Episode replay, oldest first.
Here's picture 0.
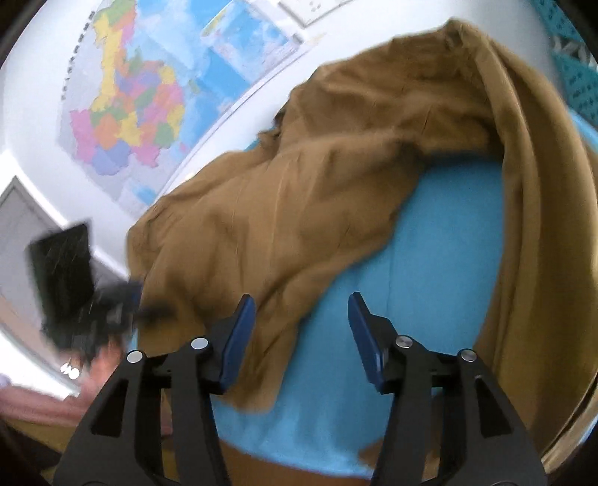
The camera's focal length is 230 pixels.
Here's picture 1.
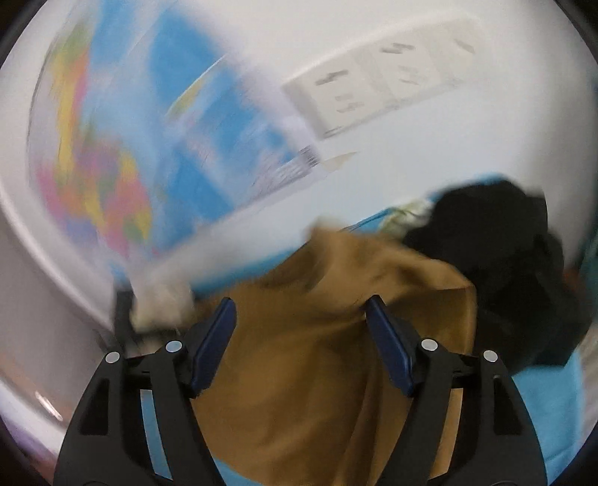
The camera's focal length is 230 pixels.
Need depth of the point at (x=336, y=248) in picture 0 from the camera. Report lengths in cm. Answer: Around 17.5 cm.
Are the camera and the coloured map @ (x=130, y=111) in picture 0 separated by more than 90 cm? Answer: Nope.
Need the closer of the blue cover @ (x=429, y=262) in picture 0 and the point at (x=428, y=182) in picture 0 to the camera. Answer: The blue cover @ (x=429, y=262) in picture 0.
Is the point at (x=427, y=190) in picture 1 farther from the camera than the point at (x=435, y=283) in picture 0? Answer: Yep.
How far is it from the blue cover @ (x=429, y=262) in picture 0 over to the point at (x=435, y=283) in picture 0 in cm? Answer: Around 1.6 cm.
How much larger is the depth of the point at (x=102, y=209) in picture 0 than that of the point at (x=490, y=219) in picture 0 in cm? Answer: Around 67.5 cm.
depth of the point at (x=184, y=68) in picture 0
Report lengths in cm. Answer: Around 37.8 cm.
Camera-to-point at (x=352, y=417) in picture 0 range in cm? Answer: Around 11.7 cm.
